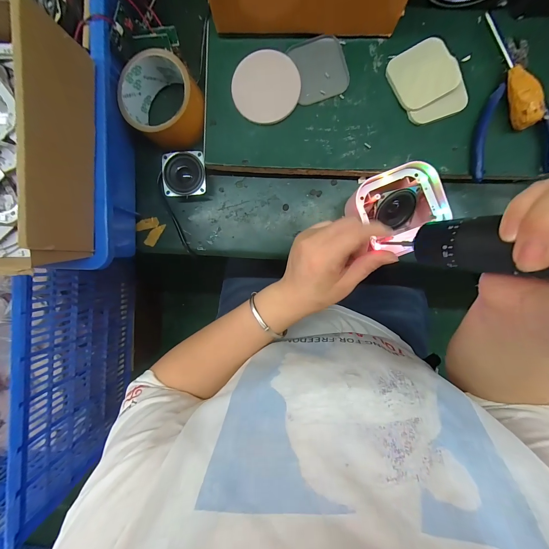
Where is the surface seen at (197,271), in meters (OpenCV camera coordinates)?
(-0.302, -0.014, 0.984)

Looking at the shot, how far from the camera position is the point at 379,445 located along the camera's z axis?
0.201m

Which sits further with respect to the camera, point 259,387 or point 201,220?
point 201,220

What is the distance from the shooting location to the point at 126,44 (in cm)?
28.3

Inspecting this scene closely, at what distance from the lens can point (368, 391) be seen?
230mm

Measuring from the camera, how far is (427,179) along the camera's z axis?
0.891 ft

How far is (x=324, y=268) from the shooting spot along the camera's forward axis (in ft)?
0.766

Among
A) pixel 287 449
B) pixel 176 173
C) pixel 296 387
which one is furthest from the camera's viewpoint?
pixel 176 173

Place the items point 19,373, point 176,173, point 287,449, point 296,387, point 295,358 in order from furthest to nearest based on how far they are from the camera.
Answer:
point 19,373 > point 176,173 > point 295,358 > point 296,387 > point 287,449

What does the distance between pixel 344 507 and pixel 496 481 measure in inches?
4.12

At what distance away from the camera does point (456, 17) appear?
28.1 centimetres

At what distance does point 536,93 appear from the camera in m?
0.262

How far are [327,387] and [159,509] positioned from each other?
5.95 inches

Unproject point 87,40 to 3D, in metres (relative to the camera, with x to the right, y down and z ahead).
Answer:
(-0.190, -0.237, 0.256)

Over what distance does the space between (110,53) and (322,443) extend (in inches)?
16.80

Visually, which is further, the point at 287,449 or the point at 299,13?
the point at 299,13

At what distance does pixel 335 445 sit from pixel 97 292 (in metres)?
0.758

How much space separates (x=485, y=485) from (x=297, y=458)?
0.127 m

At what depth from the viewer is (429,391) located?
0.224 metres

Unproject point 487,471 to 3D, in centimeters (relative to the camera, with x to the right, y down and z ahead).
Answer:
(14.8, 13.7, 17.6)

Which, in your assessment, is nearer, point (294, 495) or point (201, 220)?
point (294, 495)

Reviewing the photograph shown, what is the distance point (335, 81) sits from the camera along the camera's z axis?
29.1 centimetres

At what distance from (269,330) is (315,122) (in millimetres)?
250
